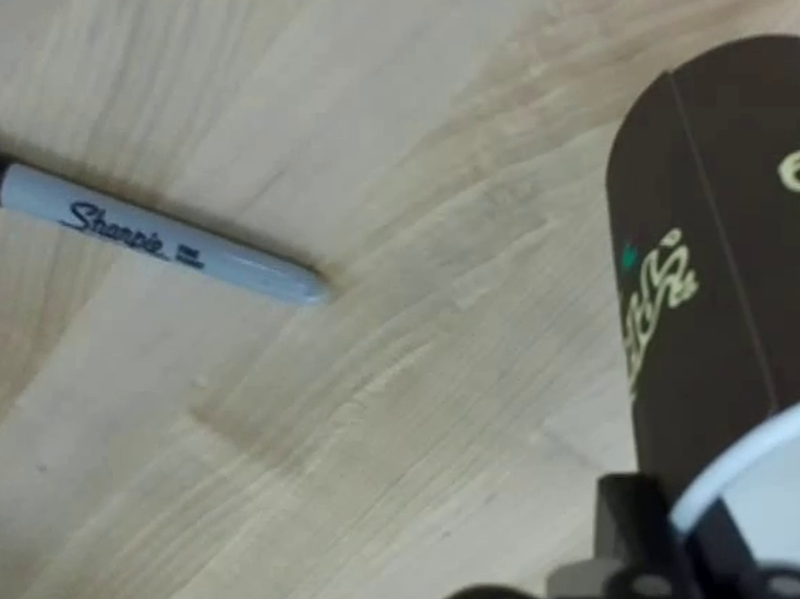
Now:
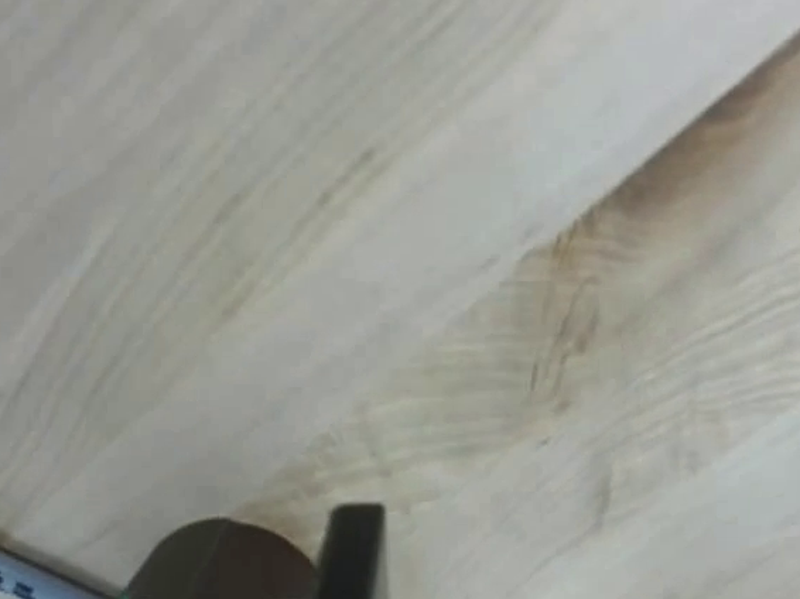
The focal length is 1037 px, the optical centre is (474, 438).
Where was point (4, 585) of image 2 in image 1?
[165, 251]
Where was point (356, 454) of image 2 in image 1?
[583, 32]
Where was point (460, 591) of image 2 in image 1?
hidden
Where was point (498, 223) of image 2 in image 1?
out of view
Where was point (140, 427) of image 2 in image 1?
[303, 24]
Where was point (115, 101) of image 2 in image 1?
out of view
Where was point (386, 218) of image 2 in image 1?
out of view
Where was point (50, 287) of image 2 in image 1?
out of view
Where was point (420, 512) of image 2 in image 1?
hidden
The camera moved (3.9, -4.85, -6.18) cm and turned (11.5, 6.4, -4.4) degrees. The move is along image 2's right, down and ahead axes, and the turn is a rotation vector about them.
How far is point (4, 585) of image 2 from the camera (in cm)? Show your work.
Match in image 1: (165, 251)
Lens distortion: small
Corrected for the turn = (165, 251) rotated by (-11.5, -6.4, 4.4) degrees = (49, 430)
Parallax in y = 430 - 585 = -155 px
Pixels from centre = 430 - 438 = -8 px
Depth = (focal length * move down - pixels from centre * move ahead) / parallax = (1037 * (-4.85) - (-8) * (-6.18)) / (-155) = (-5029.45 - 49.44) / (-155) = -5078.89 / (-155) = 32.8 cm
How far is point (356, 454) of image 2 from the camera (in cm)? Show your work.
Match in image 1: (583, 32)
Lens distortion: small
Corrected for the turn = (583, 32) rotated by (-11.5, -6.4, 4.4) degrees = (485, 264)
Parallax in y = 264 - 454 = -190 px
Pixels from centre = 264 - 438 = -174 px
Depth = (focal length * move down - pixels from centre * move ahead) / parallax = (1037 * (-4.85) - (-174) * (-6.18)) / (-190) = (-5029.45 - 1075.32) / (-190) = -6104.77 / (-190) = 32.1 cm
